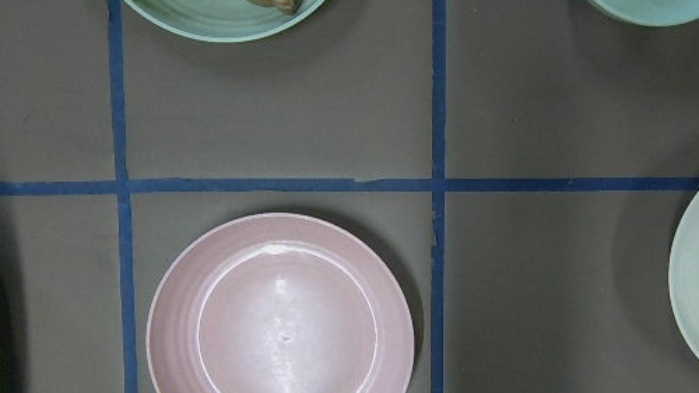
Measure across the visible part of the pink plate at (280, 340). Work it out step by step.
Physical span ≈ 20.8 cm
Edge pixels: (149, 317), (413, 366)
Span in the image = √((413 - 149)² + (366 - 317)²) = 269 px
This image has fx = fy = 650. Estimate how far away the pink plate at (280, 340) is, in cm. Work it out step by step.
Distance = focal length · physical span / span in the image = 650 · 20.8 / 269 = 50.3 cm
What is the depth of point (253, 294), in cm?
51.5
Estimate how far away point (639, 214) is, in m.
0.511
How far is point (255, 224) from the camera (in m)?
0.500
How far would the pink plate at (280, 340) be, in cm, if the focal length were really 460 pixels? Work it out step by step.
Distance = focal length · physical span / span in the image = 460 · 20.8 / 269 = 35.6 cm
